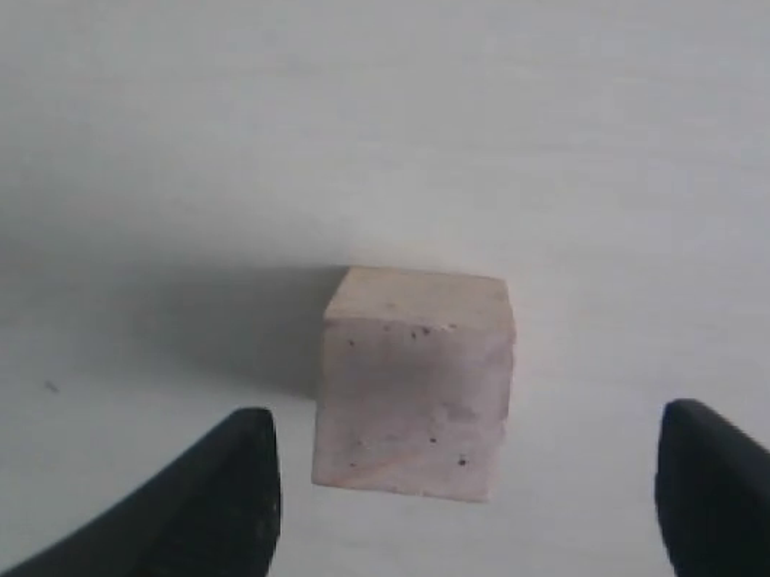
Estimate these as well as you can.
Question: Give me the in-plane correction for aiming the gripper at the large cube at (419, 343).
Answer: Left: 0.4 inches; up: 0.3 inches.

Question: Moving forward 2 inches along where it's aimed, does the hand stay short of the large cube at (419, 343)?
A. Yes B. No
Answer: B. No

